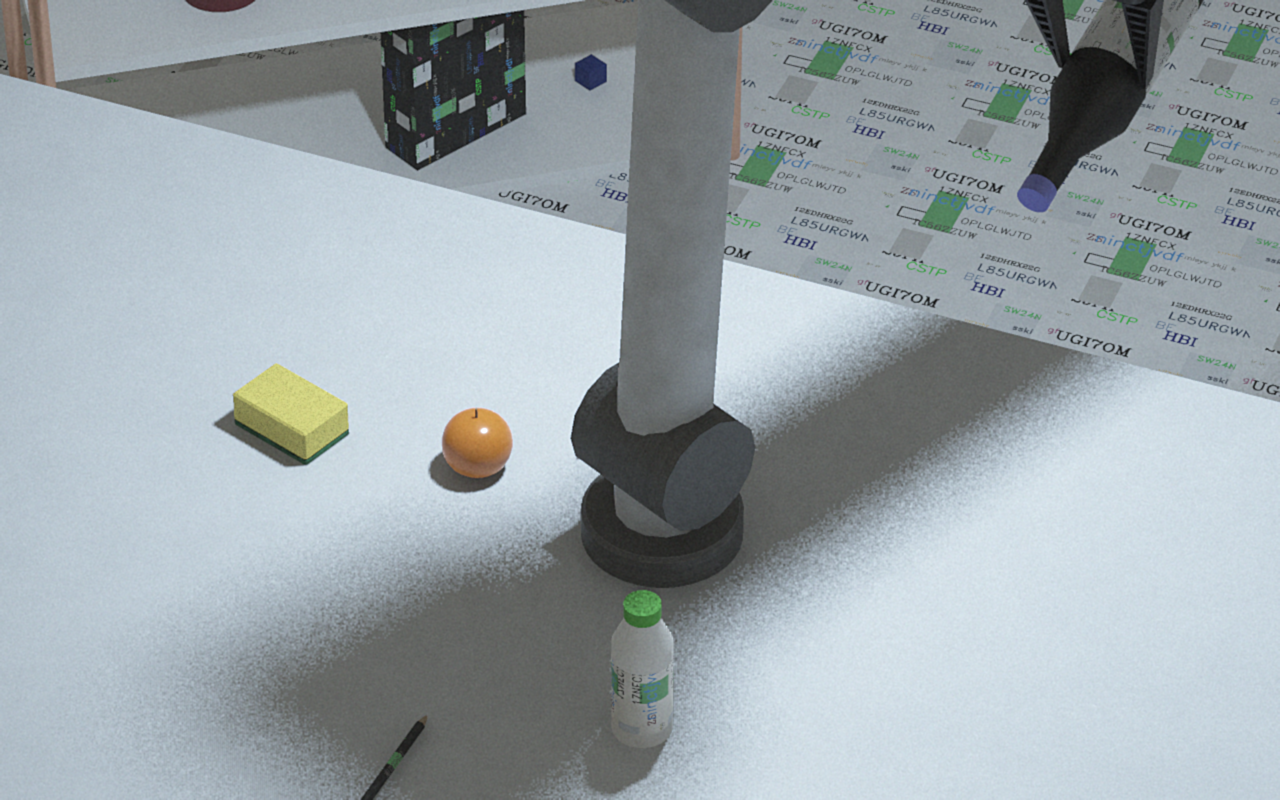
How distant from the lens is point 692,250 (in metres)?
3.592

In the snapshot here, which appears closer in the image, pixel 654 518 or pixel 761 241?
pixel 654 518

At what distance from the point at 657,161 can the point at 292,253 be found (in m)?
0.670

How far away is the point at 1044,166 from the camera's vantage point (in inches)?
153.17

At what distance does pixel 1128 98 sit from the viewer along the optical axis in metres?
3.922

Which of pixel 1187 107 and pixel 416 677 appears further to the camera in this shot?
pixel 1187 107

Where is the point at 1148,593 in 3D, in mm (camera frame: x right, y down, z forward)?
(426, 162, 3776)

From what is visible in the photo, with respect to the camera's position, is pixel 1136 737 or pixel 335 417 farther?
pixel 335 417

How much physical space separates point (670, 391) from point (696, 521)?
5.20 inches

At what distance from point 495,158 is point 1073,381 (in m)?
1.386

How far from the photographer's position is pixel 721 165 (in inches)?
140.02

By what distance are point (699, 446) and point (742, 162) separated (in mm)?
1588

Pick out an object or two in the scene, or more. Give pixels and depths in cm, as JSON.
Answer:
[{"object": "sponge", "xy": [291, 414], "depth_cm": 389.3}]

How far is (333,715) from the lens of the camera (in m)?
3.663

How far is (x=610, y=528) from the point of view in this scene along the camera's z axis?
3784 millimetres

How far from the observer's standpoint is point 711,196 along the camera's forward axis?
3569 millimetres

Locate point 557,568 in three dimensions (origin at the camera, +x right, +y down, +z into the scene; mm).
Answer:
(-69, 142, 3798)

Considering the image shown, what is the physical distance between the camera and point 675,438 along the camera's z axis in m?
3.696
